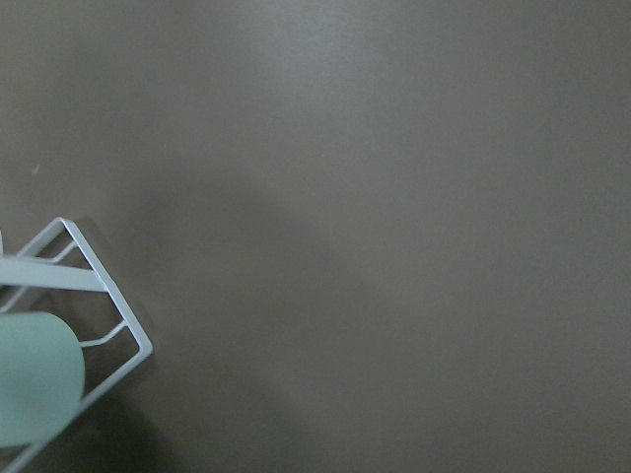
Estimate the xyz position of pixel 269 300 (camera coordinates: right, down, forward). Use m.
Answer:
(-0.034, 0.045, 0.340)

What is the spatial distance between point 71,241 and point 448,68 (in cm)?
33.2

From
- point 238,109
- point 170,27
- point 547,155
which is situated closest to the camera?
point 547,155

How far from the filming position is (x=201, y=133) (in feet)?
1.24

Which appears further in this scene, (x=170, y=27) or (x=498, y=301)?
(x=170, y=27)

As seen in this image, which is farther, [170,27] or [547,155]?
[170,27]

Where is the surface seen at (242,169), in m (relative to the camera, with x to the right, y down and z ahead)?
(-0.059, -0.055, 0.363)

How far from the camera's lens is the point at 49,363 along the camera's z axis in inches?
10.13

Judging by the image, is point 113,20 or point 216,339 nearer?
point 216,339

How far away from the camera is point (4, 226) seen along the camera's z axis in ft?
1.31

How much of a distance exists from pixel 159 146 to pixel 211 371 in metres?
0.19

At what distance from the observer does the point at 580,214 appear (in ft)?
1.00

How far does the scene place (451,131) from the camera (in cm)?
33.3

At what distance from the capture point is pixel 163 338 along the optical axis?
13.87 inches

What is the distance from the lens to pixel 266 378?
33.1 cm

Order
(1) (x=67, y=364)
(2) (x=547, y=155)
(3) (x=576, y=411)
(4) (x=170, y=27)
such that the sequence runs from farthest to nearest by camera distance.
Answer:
(4) (x=170, y=27) → (2) (x=547, y=155) → (3) (x=576, y=411) → (1) (x=67, y=364)

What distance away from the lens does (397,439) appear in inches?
12.03

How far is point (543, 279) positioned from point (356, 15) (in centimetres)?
24.5

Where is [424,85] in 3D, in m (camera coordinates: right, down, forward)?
(0.081, -0.115, 0.344)

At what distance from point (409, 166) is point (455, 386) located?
0.16 m

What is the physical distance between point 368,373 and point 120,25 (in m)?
0.37

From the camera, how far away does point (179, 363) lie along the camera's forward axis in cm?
34.6

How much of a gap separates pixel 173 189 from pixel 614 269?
32.4 cm
